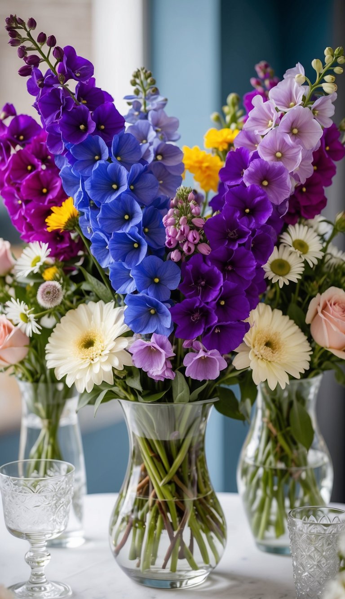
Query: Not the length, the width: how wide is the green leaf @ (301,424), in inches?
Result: 1.1 in
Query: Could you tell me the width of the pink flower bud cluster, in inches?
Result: 1.6 in
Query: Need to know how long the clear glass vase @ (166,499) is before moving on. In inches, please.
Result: 8.8 in
